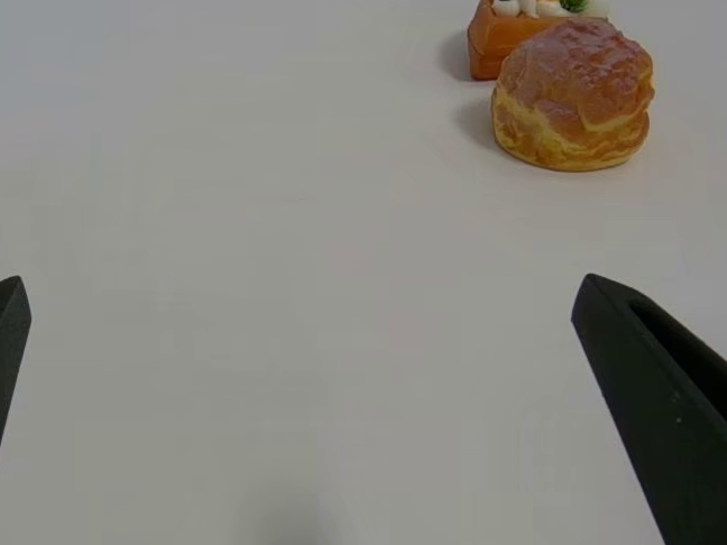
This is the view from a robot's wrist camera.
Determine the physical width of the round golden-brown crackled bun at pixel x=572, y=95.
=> Looks like 0.071 meters.
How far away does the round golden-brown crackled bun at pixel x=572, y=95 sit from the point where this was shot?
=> It's about 0.328 meters away.
